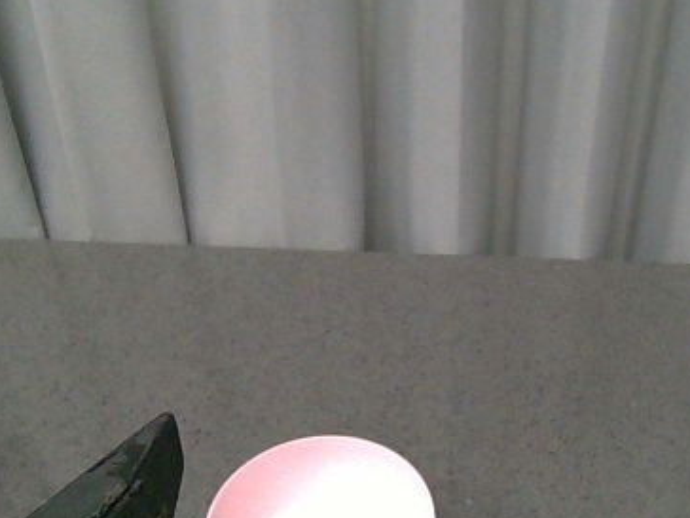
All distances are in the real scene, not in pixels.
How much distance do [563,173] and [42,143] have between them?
1.589 feet

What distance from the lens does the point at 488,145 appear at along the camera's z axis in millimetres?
689

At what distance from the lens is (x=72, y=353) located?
610mm

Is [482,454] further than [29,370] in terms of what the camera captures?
No

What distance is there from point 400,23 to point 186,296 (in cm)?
29.6

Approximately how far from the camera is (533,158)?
0.70m

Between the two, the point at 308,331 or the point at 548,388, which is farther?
the point at 308,331

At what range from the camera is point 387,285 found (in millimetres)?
668

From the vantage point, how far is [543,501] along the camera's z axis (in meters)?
0.45

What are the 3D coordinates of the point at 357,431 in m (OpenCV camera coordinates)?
(0.009, 0.118, 0.516)

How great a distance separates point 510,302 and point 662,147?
0.696 feet

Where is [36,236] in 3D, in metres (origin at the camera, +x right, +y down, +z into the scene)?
(-0.304, -0.023, 0.778)

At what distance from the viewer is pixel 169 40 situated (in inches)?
26.01

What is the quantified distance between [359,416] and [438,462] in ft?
0.23

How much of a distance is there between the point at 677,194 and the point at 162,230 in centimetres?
49.3

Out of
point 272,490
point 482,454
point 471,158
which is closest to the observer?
point 272,490

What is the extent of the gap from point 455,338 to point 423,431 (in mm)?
107

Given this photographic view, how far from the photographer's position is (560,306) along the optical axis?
630 millimetres

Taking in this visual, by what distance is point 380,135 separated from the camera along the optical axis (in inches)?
27.31

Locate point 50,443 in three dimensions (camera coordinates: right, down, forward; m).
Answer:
(-0.197, 0.124, 0.526)

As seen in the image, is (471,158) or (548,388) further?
(471,158)

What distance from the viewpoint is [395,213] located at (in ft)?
2.40

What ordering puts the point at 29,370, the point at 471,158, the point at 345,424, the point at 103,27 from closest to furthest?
the point at 345,424
the point at 29,370
the point at 103,27
the point at 471,158
